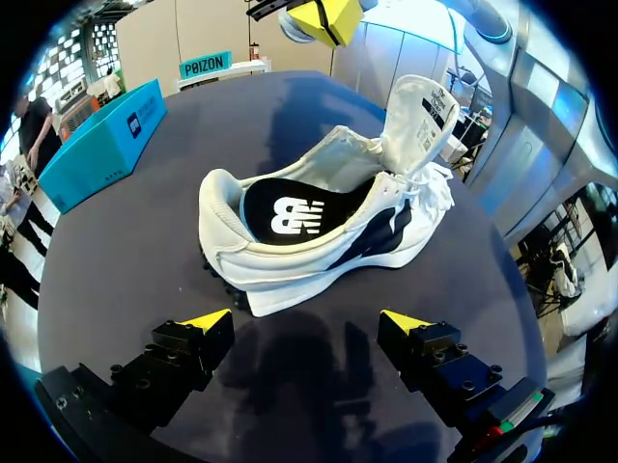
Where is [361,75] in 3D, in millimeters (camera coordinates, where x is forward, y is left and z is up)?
(1670, -597, 1767)

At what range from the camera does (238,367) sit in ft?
0.48

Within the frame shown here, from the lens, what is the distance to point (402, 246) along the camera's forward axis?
0.18 metres

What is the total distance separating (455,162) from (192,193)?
2414 mm

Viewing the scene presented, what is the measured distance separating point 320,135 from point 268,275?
0.32m

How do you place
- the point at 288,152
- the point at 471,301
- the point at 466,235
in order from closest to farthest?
the point at 471,301
the point at 466,235
the point at 288,152

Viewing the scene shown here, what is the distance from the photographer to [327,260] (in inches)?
5.33

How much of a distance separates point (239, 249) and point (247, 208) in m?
0.03

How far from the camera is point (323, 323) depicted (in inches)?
6.91

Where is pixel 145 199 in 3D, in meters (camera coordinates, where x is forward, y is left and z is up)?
(0.249, 0.261, 0.060)

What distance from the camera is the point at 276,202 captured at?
14.2cm

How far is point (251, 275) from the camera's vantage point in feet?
0.42

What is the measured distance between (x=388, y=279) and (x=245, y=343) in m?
0.16

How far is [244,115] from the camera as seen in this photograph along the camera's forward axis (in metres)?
0.40

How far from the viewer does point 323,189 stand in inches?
6.70

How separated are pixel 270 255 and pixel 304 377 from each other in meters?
0.12

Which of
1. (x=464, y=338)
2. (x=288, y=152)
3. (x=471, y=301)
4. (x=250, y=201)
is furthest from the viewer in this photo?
(x=288, y=152)

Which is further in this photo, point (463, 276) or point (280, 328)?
point (463, 276)

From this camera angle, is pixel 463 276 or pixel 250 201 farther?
pixel 463 276

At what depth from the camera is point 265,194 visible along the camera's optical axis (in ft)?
0.46

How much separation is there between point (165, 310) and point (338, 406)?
194 millimetres

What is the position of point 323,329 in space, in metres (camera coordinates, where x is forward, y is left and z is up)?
(0.172, -0.014, -0.085)

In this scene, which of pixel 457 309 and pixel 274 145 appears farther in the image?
pixel 274 145
